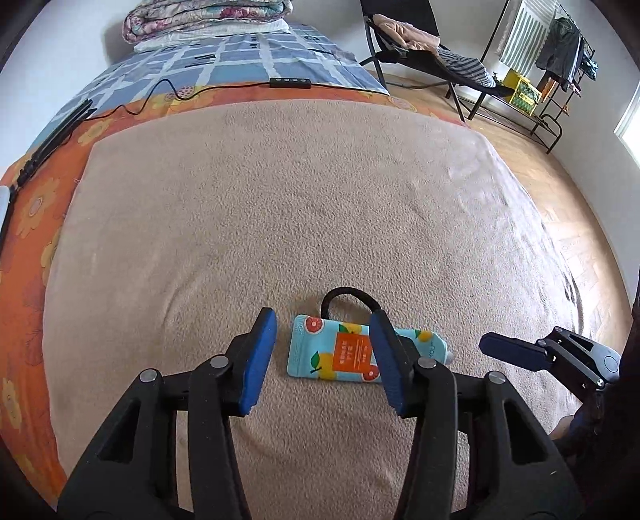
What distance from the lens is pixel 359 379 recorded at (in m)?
0.128

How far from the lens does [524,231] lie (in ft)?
0.818

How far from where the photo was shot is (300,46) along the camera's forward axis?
1.856ft

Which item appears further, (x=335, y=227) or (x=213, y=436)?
(x=335, y=227)

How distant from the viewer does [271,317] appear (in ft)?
0.351

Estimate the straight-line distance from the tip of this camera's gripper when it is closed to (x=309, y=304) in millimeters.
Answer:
23

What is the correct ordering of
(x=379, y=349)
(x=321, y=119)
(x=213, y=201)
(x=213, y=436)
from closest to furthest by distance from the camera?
(x=213, y=436)
(x=379, y=349)
(x=213, y=201)
(x=321, y=119)

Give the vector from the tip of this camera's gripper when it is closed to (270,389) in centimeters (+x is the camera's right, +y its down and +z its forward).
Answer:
(-2.8, 4.2, -0.8)

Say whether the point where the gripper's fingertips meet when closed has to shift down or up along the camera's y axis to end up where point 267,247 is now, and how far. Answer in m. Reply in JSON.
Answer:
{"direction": "up", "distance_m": 0.039}

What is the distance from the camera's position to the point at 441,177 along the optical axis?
9.85 inches

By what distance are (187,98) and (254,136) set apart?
0.588ft

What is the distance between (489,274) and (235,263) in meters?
0.221

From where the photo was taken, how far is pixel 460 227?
0.709 ft

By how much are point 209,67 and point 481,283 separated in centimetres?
64.6

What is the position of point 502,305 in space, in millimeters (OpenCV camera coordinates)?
(168, 48, 180)

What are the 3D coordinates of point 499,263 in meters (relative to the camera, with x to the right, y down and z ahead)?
(0.182, 0.011, 0.205)

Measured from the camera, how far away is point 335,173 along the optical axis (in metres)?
0.216

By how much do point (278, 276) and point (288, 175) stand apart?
0.304 ft

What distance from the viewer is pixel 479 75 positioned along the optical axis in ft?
1.950

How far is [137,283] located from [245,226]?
0.090m

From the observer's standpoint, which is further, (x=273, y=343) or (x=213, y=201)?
(x=213, y=201)

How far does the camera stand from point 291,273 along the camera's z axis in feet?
0.526

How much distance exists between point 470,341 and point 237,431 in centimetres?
17.3

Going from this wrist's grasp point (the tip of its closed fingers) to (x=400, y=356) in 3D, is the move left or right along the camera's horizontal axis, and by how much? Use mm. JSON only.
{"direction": "right", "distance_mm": 28}

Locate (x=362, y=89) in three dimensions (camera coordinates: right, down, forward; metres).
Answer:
(0.074, -0.296, 0.371)

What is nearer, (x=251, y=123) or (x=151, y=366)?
(x=151, y=366)

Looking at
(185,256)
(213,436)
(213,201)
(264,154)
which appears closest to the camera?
(213,436)
